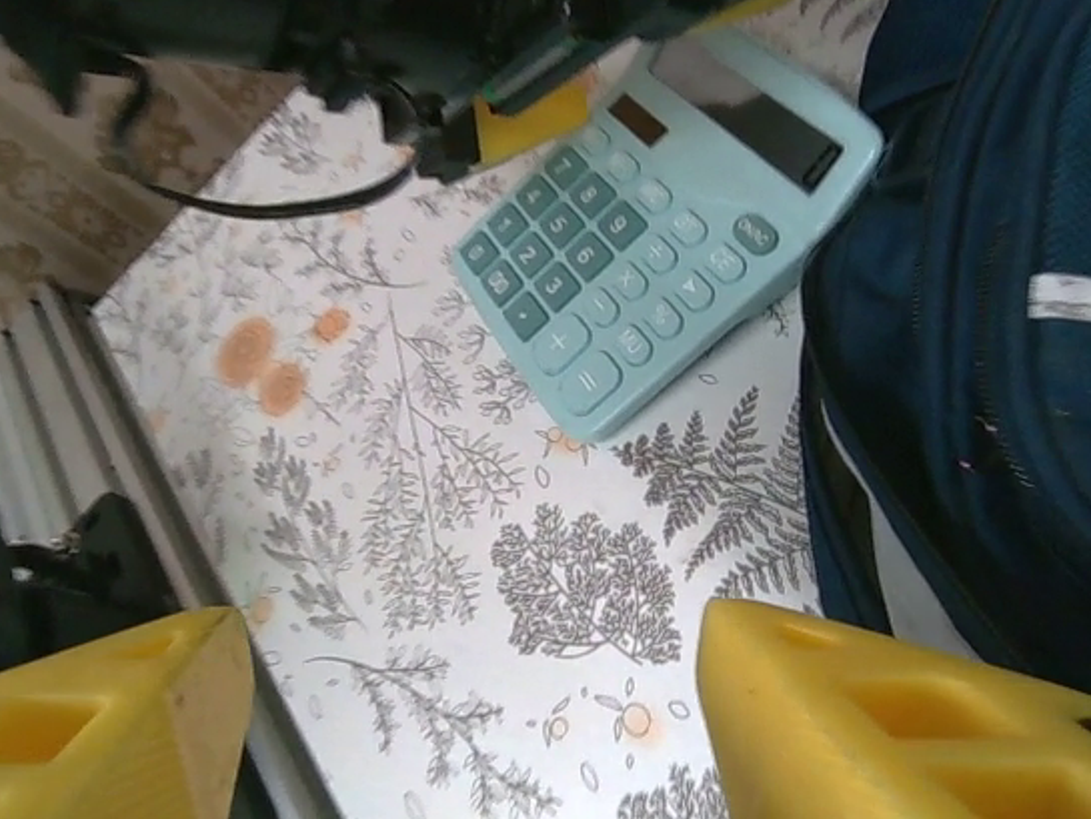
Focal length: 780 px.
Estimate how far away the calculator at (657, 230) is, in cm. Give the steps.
Physical size ~ 14.4 cm
Endpoints: (523, 375), (804, 73)
Size in the image = sqrt((804 - 523)**2 + (375 - 73)**2) = 413 px
Depth = focal length * physical size / size in the image = 780 * 14.4 / 413 = 27.2 cm
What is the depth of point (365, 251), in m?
0.397
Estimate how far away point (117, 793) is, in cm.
6.0
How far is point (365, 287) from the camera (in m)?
0.385
